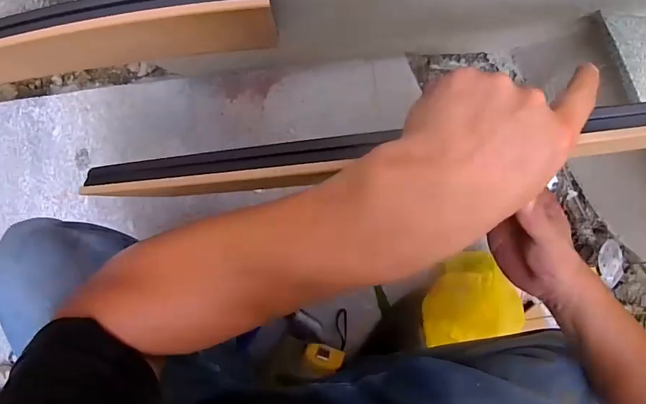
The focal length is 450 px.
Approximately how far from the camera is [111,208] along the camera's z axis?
748 mm

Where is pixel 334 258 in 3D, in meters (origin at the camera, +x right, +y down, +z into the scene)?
(0.006, 0.028, 0.220)

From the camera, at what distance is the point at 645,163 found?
107.4 centimetres

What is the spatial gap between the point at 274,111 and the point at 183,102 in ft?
0.494

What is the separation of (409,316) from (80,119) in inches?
26.64

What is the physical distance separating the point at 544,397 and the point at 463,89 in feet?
1.149

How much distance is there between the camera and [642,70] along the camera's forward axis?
430 mm

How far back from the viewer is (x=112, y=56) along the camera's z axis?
2.471 feet

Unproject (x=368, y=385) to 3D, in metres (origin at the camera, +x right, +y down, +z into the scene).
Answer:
(0.056, 0.221, 0.507)

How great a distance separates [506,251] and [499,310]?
300mm

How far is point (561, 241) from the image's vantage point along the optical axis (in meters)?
0.347

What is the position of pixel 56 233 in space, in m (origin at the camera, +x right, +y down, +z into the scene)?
(-0.235, 0.033, 0.349)

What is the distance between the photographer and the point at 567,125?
219 mm

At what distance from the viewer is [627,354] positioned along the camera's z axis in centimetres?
32.1

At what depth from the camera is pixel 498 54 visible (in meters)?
0.763

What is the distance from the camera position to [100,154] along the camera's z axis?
0.711 meters
